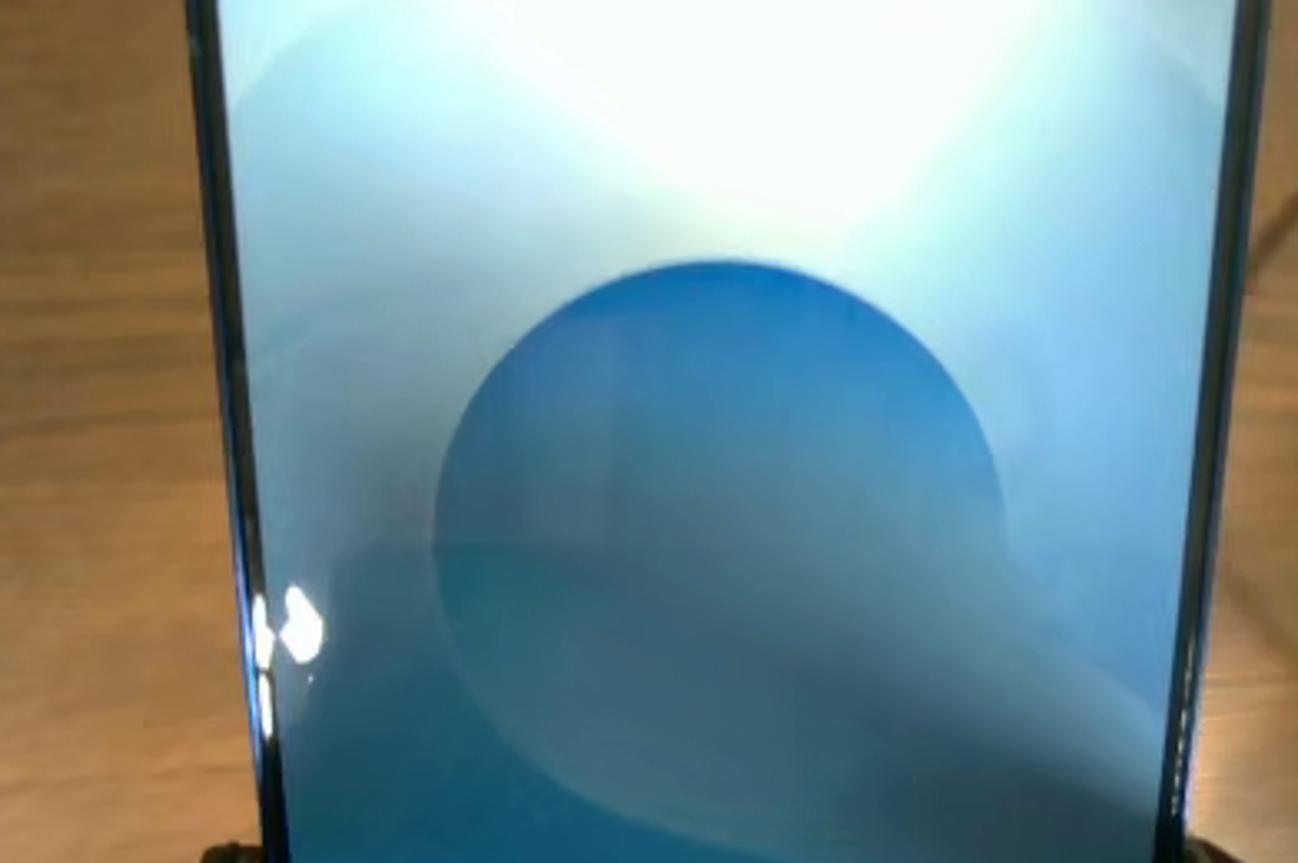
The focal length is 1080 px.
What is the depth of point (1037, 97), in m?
0.076
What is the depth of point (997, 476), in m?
0.081
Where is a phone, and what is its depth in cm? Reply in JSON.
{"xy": [722, 217], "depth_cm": 7.8}
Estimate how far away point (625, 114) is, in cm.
7.6
